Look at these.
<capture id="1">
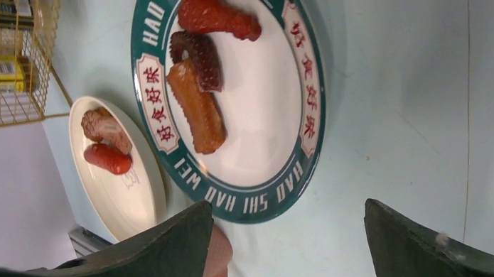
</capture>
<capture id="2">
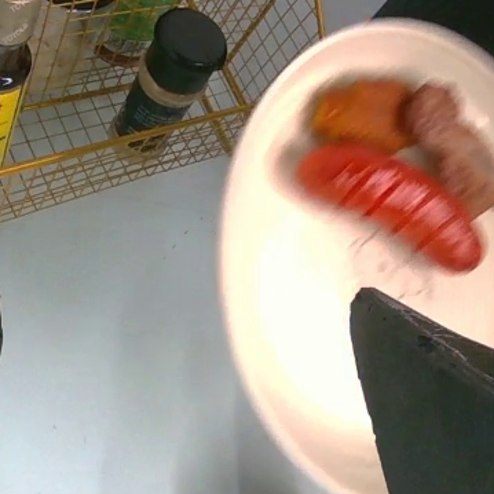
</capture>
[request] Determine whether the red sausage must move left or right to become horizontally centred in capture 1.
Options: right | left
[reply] right
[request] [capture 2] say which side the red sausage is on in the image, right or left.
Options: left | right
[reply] right
